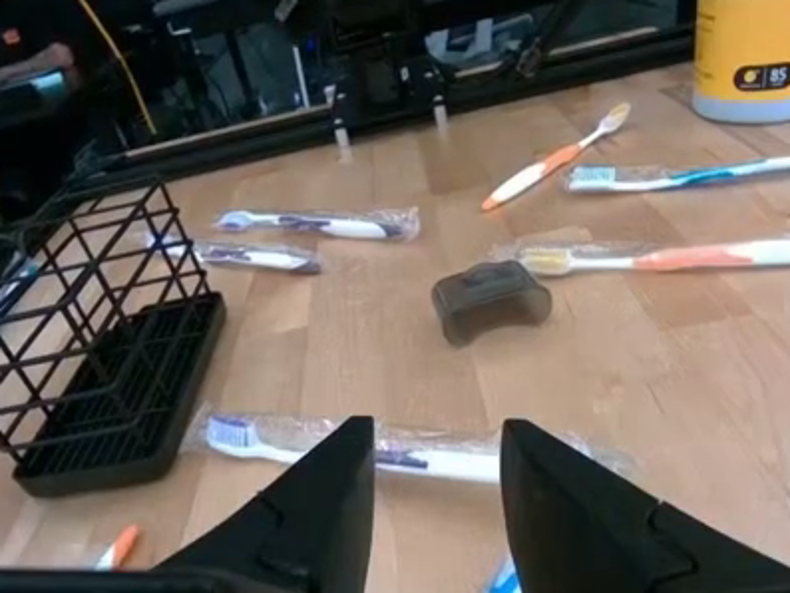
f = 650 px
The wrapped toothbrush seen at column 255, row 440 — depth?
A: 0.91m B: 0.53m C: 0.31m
C: 0.31m
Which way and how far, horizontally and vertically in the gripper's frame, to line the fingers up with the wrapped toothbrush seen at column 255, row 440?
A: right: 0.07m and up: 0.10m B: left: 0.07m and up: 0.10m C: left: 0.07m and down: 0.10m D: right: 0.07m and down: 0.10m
C: left: 0.07m and down: 0.10m
